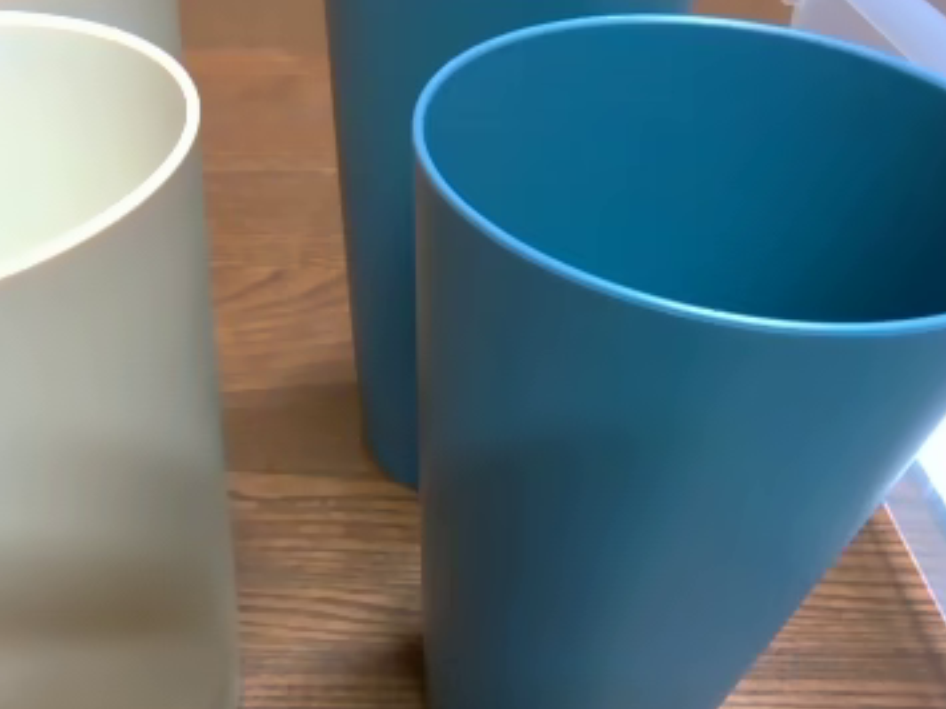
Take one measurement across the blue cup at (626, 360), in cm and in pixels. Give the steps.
Real size: about 8.2 cm
Edge pixels: (419, 195), (848, 538)
Apparent size = sqrt((848 - 419)^2 + (538 - 195)^2) = 549 px
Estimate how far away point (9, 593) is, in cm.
14.0
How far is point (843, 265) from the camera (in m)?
0.157
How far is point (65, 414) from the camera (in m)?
0.120
